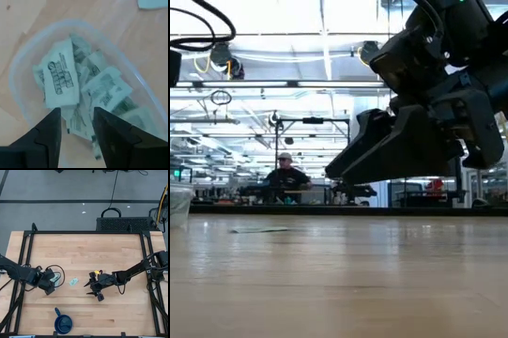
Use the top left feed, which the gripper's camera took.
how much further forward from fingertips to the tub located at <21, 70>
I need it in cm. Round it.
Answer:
around 8 cm
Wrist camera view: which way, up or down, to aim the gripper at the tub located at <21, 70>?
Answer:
up
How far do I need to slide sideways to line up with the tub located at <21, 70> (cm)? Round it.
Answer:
left: 6 cm
